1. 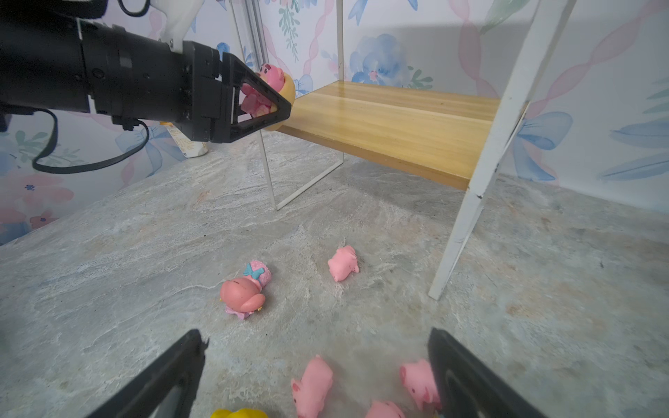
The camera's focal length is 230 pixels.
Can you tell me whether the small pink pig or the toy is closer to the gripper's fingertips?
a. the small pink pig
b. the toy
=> a
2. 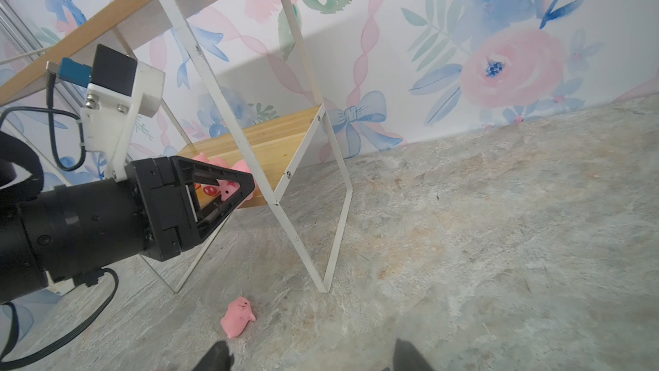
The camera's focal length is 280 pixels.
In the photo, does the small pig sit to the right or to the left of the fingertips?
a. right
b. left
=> b
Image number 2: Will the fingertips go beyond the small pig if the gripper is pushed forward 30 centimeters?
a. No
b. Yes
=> b
